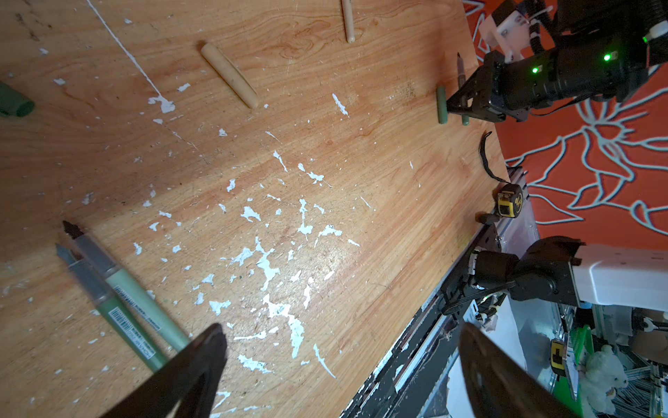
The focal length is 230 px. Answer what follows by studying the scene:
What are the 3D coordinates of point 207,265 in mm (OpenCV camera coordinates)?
(-107, 45, 204)

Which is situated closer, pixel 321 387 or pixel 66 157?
pixel 66 157

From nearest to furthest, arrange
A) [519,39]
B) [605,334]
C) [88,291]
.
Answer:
1. [88,291]
2. [519,39]
3. [605,334]

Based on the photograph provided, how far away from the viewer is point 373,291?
0.996 ft

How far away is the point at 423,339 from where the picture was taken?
1.194 feet

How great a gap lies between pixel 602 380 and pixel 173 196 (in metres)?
1.506

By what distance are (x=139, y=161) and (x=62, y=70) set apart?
0.221 feet

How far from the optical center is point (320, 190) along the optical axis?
26.5cm

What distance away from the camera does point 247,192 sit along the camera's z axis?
8.77 inches

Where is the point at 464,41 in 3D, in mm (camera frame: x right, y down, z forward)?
(254, -305, 443)

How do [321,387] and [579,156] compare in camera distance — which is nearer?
[321,387]

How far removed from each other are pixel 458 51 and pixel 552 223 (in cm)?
47.6

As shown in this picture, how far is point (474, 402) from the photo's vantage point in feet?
0.260

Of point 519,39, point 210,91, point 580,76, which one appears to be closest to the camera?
point 210,91

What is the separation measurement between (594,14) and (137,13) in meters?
0.432

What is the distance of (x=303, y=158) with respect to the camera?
0.255 metres

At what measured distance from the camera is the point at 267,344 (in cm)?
23.0

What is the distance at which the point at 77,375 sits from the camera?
16.3 centimetres

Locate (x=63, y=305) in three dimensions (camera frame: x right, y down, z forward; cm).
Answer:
(-17.8, 5.9, 15.9)

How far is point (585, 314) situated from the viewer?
3.218ft

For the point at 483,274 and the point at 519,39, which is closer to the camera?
the point at 519,39

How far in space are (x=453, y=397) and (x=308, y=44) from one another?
0.534 meters

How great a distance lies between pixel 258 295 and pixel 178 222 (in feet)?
0.303
